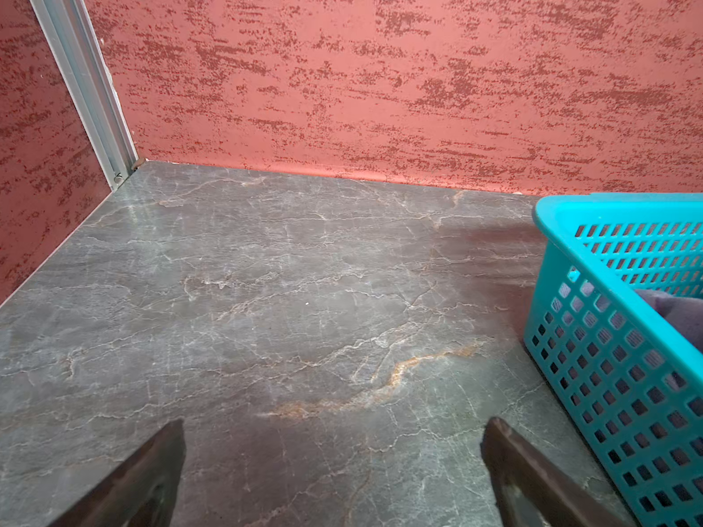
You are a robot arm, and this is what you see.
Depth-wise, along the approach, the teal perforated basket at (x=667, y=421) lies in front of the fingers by 31 mm.
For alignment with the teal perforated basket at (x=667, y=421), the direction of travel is right.
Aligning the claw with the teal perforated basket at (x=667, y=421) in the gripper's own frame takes 156 mm right and 36 mm down.
